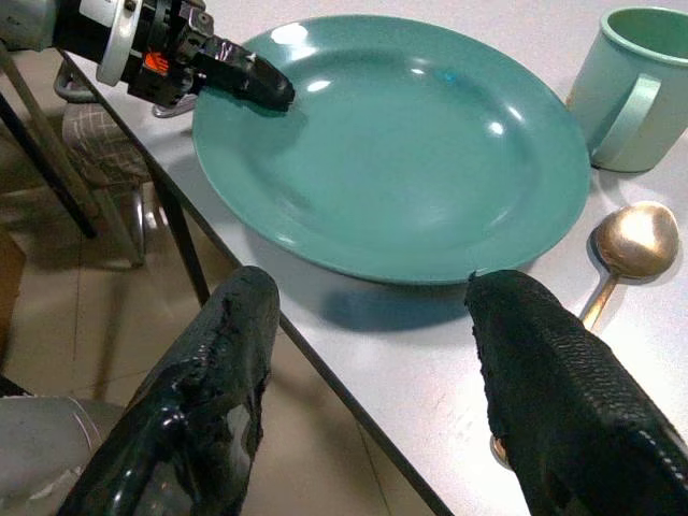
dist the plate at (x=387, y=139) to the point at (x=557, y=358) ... 239 mm
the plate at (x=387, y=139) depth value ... 285 mm
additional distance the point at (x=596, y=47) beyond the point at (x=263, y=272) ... 171 mm
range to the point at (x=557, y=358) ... 65 mm
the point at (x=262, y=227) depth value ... 210 mm
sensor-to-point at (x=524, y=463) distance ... 72 mm
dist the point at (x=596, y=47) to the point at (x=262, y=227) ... 239 mm
